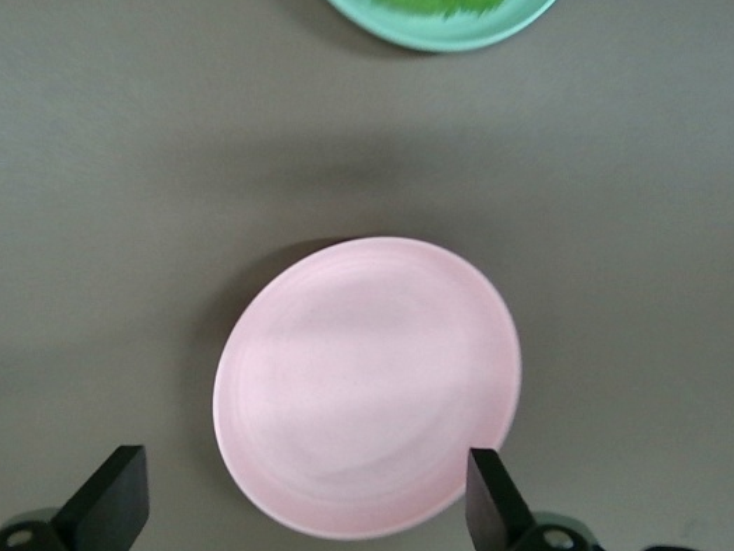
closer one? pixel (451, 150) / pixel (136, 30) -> pixel (136, 30)
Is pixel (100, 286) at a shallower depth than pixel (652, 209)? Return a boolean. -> true
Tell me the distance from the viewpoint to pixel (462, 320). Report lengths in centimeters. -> 36.0
